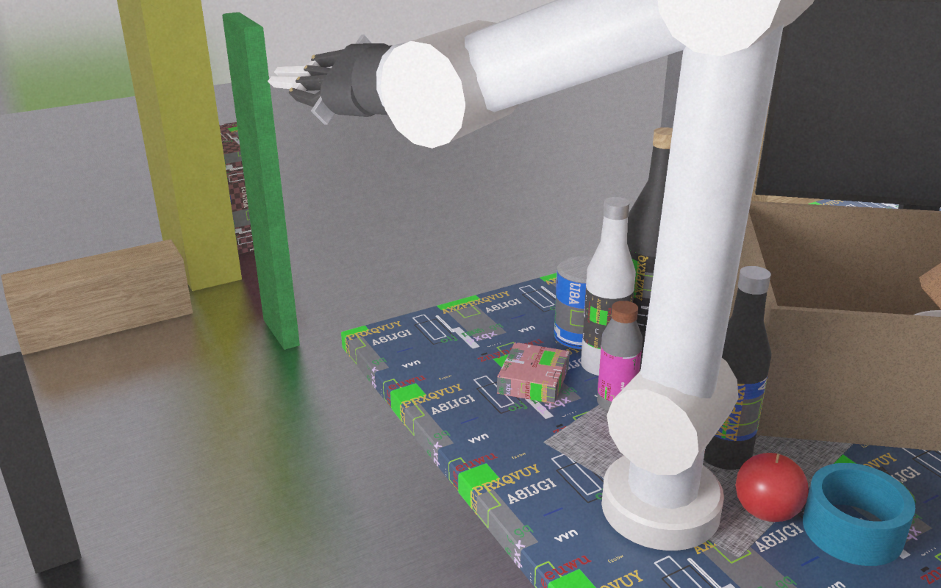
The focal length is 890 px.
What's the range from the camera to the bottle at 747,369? In camera coordinates, the bottle at 747,369 has a depth of 92.1 centimetres.
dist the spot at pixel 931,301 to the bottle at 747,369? The bottle at 747,369 lies at a distance from the spot at pixel 931,301 of about 48.2 centimetres.
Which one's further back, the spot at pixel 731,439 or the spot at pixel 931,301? When the spot at pixel 731,439 and the spot at pixel 931,301 are compared by camera distance, the farther is the spot at pixel 931,301.
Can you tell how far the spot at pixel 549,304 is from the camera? The depth of the spot at pixel 549,304 is 131.3 centimetres.
